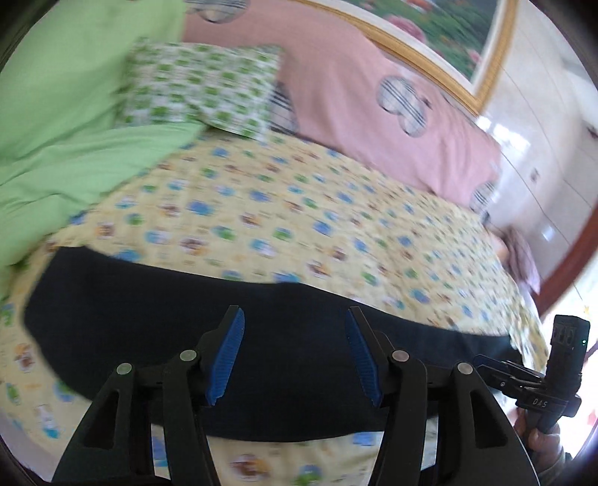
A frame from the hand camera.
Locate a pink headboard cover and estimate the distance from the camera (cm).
[373, 97], 50.0cm
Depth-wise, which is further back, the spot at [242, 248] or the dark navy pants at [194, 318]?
the spot at [242, 248]
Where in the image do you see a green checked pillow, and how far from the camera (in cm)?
[201, 89], 36.1cm
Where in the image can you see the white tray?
I can't tell, because I don't see any white tray.
